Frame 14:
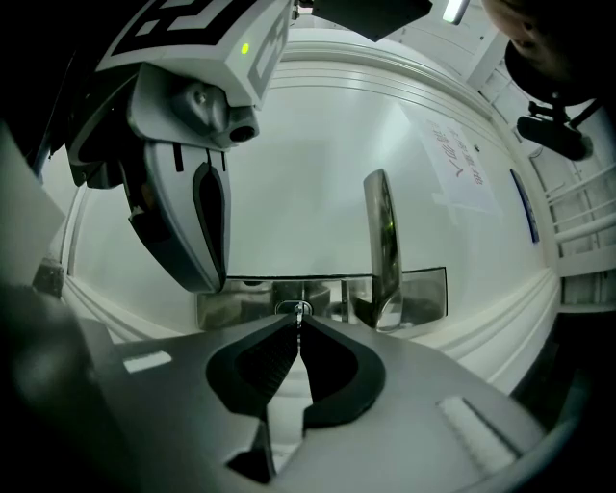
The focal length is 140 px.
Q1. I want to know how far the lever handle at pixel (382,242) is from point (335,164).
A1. 6 in

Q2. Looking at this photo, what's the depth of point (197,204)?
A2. 3 in

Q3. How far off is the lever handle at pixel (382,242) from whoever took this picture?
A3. 4 in

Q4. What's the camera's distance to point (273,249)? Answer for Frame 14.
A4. 7 in

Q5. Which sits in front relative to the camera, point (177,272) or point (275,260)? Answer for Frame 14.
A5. point (177,272)

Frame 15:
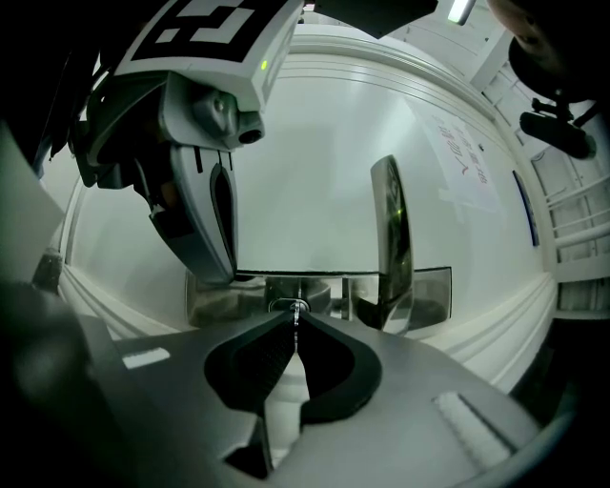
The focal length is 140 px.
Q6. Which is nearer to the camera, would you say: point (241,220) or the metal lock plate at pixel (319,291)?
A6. the metal lock plate at pixel (319,291)

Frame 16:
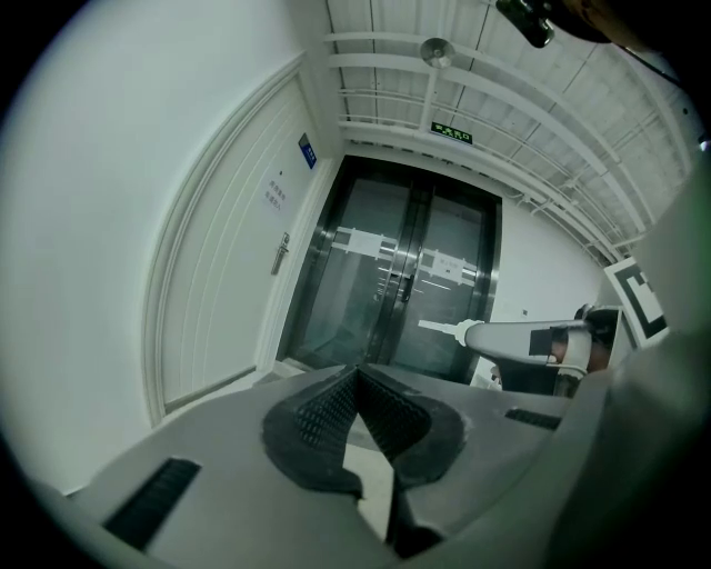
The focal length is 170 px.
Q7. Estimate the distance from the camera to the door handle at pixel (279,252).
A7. 46 in

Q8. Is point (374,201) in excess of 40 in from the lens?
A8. yes

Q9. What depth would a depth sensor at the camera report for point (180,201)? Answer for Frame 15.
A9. 2 in

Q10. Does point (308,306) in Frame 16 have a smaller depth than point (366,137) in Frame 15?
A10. no

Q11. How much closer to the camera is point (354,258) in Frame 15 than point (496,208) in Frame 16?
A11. 50 in

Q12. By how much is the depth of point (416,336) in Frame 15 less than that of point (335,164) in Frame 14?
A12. 3 in

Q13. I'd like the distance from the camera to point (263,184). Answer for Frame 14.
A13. 7 in

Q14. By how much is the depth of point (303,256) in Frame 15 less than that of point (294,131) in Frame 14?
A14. 2 in

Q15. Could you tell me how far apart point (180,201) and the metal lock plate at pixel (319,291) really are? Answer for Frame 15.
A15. 5 in

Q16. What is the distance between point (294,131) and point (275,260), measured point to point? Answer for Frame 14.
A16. 8 in

